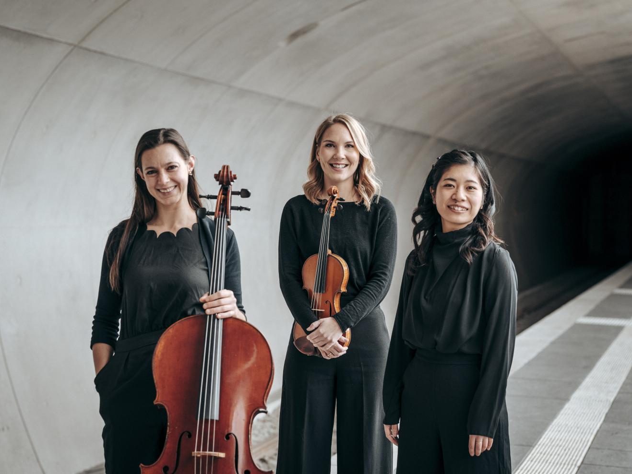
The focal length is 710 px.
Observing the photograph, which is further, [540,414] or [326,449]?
[540,414]

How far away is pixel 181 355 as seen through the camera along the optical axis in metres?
2.43

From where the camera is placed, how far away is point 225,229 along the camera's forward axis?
262cm

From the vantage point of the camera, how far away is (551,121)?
14799mm

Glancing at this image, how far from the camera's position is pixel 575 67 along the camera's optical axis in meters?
10.4

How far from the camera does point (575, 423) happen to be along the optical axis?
201 inches

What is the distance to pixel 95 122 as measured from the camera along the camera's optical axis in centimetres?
510

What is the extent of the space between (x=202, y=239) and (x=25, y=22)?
6.76ft

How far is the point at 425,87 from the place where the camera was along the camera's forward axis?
920cm

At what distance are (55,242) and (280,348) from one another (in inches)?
144

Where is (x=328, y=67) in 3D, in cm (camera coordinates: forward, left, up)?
(705, -13, 168)

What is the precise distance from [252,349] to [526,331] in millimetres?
6865

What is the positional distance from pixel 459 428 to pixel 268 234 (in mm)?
5706

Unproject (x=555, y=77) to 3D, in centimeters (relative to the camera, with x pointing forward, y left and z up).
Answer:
(1082, -365, 244)

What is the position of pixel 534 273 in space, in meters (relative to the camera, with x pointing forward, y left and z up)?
(20.22, -6.23, -1.03)

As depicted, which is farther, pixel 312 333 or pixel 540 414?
pixel 540 414

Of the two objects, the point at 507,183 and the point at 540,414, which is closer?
the point at 540,414

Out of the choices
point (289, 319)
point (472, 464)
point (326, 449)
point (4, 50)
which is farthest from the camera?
point (289, 319)

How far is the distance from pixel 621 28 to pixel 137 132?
5971 mm

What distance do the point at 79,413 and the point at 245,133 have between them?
3.12m

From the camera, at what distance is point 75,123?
4.91m

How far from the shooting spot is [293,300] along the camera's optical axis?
9.39 ft

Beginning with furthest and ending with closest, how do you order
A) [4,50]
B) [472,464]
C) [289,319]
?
[289,319], [4,50], [472,464]
